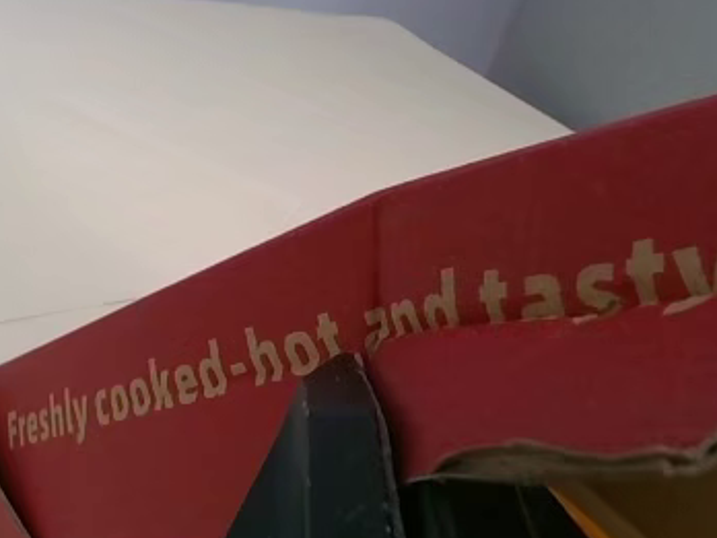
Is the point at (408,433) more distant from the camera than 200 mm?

no

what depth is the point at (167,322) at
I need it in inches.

About 5.1 in.

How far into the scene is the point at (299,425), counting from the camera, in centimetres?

7.3 cm, roughly.

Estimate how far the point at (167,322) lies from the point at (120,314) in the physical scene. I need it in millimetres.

roughly 15 mm

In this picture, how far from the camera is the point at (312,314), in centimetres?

Roughly 10.8 cm from the viewpoint.

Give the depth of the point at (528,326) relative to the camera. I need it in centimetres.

It's 8.1 cm away.

